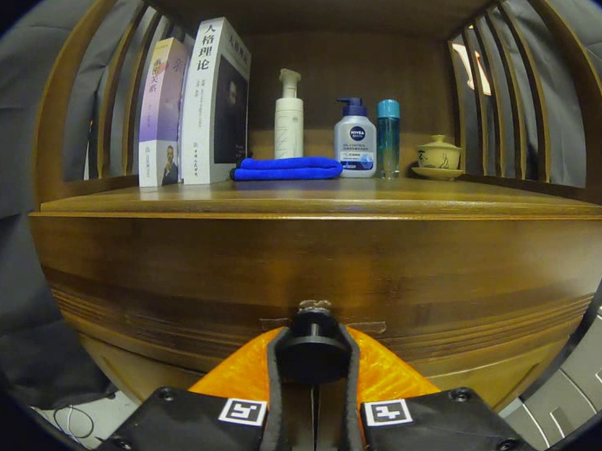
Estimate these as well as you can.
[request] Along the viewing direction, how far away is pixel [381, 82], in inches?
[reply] About 17.4 inches.
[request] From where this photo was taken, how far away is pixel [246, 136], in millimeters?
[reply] About 430 millimeters.
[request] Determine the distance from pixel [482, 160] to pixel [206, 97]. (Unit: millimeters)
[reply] About 434 millimeters.
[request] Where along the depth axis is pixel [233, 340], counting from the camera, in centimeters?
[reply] About 16.4 centimeters.
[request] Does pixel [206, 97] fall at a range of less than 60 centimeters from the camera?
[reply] Yes.
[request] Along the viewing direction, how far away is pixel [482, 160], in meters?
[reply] About 0.365 meters.
